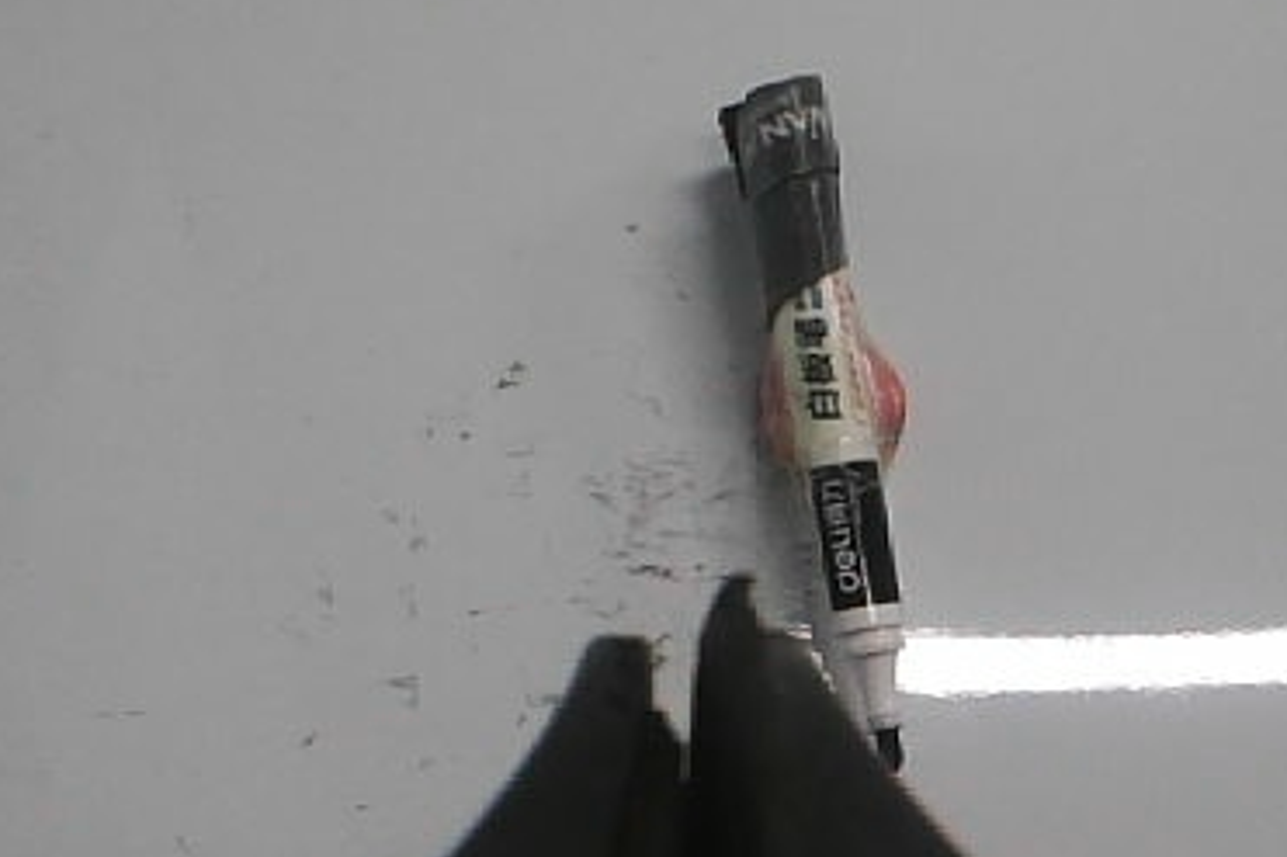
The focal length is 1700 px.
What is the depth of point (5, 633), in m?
0.342
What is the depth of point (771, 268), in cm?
33.7
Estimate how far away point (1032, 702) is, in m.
0.345
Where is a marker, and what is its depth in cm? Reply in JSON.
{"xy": [834, 400], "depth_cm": 33.0}
